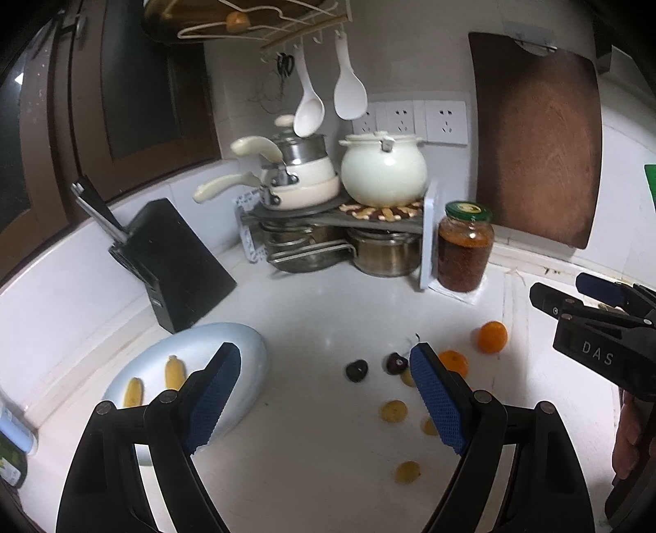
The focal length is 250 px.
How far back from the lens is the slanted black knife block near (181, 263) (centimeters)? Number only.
38.0

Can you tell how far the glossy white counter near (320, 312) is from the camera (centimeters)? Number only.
42.2

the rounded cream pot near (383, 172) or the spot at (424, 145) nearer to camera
rounded cream pot near (383, 172)

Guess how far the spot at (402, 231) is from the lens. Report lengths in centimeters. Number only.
41.4

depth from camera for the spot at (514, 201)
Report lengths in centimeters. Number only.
36.1

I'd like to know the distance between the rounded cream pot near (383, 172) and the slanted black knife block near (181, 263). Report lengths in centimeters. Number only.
37.0

